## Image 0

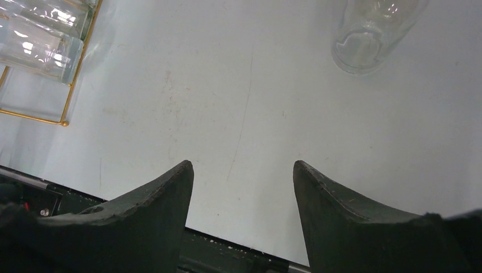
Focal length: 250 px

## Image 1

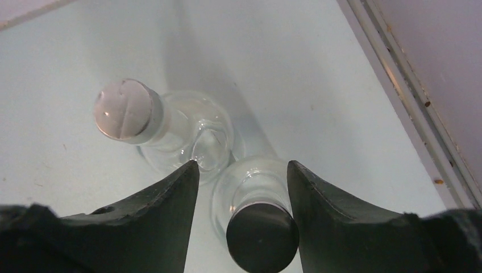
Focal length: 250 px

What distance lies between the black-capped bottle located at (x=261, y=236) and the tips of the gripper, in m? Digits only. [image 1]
0.049

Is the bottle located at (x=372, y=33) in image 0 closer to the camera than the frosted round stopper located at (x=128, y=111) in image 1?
Nope

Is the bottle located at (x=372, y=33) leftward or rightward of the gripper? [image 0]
right

